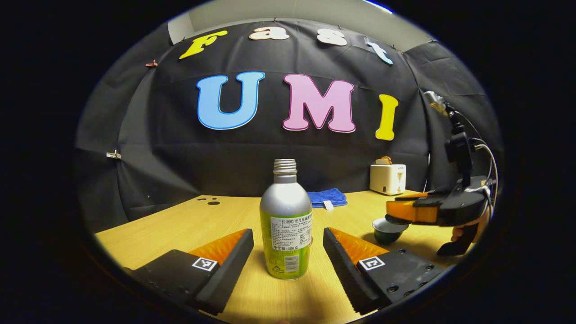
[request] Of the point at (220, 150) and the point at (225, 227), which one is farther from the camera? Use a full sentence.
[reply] Between the point at (225, 227) and the point at (220, 150), the one lying at greater depth is the point at (220, 150).
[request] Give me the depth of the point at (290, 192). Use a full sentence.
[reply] The camera sees the point at (290, 192) at a depth of 151 millimeters.
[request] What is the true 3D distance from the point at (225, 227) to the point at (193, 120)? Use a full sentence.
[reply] The straight-line distance between the point at (225, 227) and the point at (193, 120) is 560 millimeters.
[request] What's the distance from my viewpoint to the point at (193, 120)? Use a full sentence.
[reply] Seen from the camera, the point at (193, 120) lies at a depth of 544 millimeters.
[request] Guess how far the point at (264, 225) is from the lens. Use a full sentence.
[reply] The camera is separated from the point at (264, 225) by 150 millimeters.
